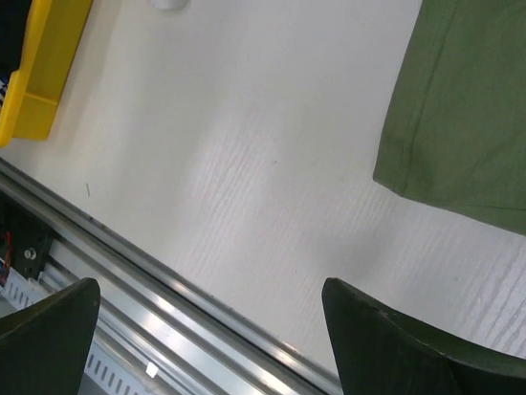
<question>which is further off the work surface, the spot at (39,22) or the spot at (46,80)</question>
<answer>The one that's higher is the spot at (39,22).</answer>
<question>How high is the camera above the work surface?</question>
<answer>The camera is 11.3 in above the work surface.</answer>
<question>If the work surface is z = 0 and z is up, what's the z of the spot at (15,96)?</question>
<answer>Measured up from the work surface, the spot at (15,96) is at 2.4 in.</answer>
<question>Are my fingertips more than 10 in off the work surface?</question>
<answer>No.</answer>
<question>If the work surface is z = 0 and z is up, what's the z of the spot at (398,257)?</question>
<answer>The spot at (398,257) is 0.0 in above the work surface.</answer>
